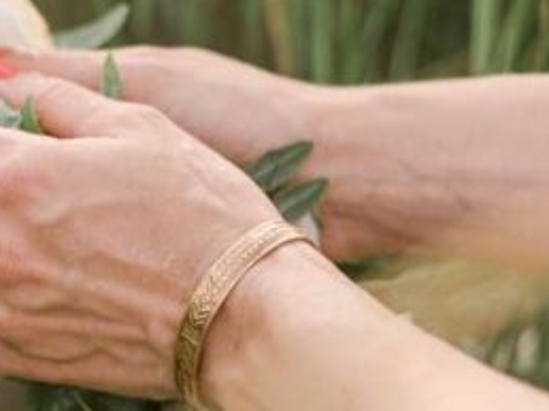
How long is the gold bracelet in actual size?
It measures roughly 67 mm.
Quick one: depth of the gold bracelet?
About 1140 mm from the camera.
